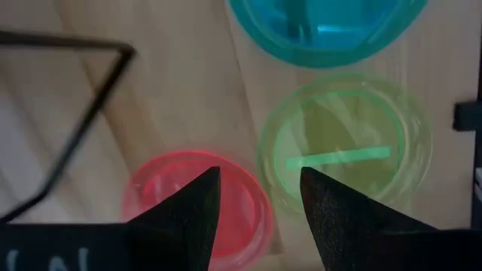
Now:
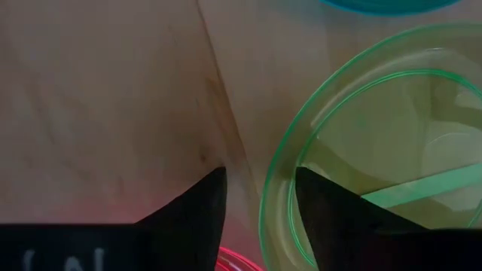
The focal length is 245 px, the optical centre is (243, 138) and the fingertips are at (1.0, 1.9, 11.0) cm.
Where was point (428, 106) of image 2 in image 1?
[355, 113]
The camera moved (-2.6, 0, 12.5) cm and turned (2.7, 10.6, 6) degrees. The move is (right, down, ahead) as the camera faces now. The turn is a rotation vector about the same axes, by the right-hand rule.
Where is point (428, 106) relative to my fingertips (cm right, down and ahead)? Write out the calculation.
Match in image 1: (355, 113)
Lens distortion: small
Without the rotation = (355, 113) rotated by (-2.7, -10.6, -6) degrees = (301, 117)
Parallax in x = 301 - 428 = -127 px
Pixels from centre = 301 - 243 = 58 px
Depth = (focal length * move right - pixels from centre * move ahead) / parallax = (245 * (-2.6) - 58 * 12.5) / (-127) = (-637 - 725) / (-127) = -1362 / (-127) = 10.7 cm
Right of the camera = (x - centre x) * depth / focal length = (428 - 243) * 10.7 / 245 = 8.1 cm
Down from the camera = (y - centre y) * depth / focal length = (106 - 138) * 10.7 / 245 = -1.4 cm
Offset = (right, down, depth) - fingertips = (8.1, -1.4, 10.7) - (1.0, 1.9, 11.0) = (7.1, -3.3, -0.3) cm
Would closing now pinch that exact spot? no
